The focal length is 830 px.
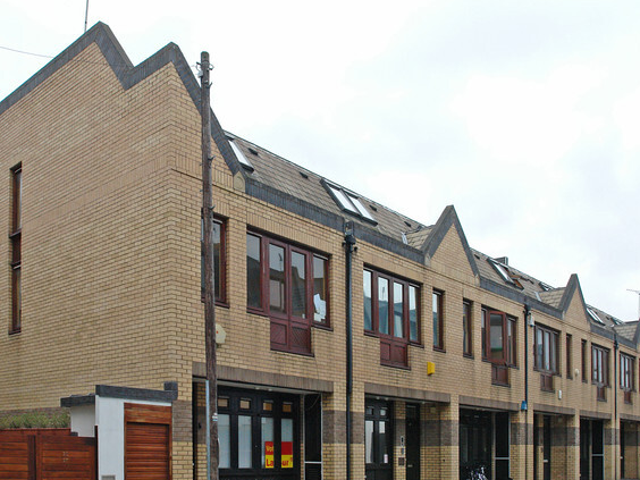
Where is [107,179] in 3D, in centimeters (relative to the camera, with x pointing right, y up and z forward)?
(-423, 119, 1647)

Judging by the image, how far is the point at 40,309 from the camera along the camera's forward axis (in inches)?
699

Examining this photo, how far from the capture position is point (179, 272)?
1469 centimetres

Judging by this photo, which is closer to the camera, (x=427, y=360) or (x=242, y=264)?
(x=242, y=264)

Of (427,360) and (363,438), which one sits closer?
(363,438)

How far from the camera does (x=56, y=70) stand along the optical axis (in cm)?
1843

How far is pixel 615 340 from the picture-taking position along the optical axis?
39.0 meters

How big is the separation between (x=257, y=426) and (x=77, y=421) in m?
4.88

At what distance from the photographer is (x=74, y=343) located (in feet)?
54.5

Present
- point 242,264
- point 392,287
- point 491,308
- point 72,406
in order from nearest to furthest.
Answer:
point 72,406 < point 242,264 < point 392,287 < point 491,308

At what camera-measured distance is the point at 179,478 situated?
46.2ft

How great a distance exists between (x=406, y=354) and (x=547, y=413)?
1258 centimetres

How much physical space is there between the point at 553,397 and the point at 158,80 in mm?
21243

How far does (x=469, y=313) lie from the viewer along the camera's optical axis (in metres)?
25.5

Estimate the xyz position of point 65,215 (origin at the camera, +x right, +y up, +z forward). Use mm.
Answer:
(-5378, 525, 17451)

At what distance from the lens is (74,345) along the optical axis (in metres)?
16.6

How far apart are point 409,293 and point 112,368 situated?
9.47 m

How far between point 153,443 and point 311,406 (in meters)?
5.59

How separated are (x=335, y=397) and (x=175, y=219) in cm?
606

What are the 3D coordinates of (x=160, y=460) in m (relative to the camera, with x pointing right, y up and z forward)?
(-2.71, -3.74, 13.96)

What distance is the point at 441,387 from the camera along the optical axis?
75.5ft

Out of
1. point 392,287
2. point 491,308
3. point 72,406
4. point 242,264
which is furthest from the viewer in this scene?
point 491,308

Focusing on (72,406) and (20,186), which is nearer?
(72,406)
